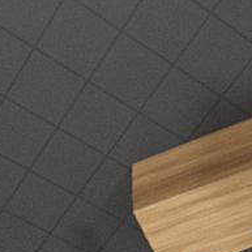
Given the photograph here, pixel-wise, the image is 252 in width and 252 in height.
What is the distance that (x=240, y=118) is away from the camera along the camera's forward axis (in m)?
0.171

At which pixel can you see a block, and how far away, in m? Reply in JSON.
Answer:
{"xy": [231, 191], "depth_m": 0.144}

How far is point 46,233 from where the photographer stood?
19.6 cm

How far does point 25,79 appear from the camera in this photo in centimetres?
16.4

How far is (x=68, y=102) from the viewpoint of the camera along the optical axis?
169 millimetres

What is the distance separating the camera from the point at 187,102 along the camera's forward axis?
0.168 metres
